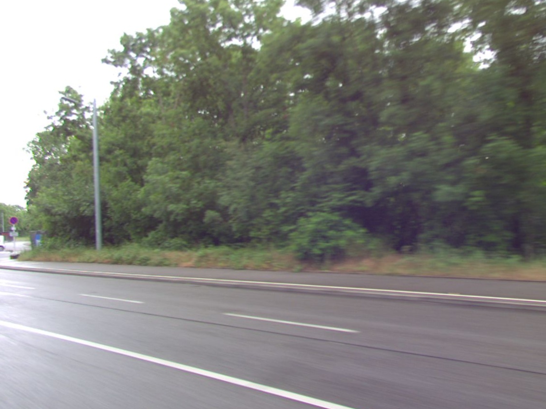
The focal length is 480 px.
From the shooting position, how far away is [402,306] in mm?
9726

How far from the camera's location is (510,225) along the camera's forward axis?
1660cm

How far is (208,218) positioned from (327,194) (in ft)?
21.6

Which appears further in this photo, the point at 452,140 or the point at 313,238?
the point at 313,238

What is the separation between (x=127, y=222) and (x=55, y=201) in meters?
6.71

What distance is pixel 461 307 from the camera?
9181 mm

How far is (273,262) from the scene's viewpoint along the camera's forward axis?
1744cm

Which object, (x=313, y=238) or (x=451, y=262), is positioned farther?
(x=313, y=238)

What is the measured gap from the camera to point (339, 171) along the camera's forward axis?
1679 centimetres

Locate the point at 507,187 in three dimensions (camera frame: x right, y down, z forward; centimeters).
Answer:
(812, -58, 1580)

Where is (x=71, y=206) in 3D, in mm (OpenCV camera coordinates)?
(-12126, 134, 31019)

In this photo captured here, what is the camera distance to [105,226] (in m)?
30.1

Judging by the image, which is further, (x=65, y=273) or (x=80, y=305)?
(x=65, y=273)

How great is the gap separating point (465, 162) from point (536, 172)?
6.62 ft

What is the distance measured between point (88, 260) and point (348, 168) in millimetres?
16517

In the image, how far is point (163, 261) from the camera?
2192 centimetres

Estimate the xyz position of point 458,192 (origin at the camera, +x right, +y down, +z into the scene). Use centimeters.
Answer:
(545, -35, 1356)

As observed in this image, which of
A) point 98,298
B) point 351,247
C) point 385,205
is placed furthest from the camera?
point 385,205

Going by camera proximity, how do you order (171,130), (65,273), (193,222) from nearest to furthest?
(65,273) → (193,222) → (171,130)

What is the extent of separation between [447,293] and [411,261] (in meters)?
3.33

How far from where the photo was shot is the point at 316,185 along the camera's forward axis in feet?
69.8

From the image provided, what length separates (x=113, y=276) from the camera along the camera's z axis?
1986cm

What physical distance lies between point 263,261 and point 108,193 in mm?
16005
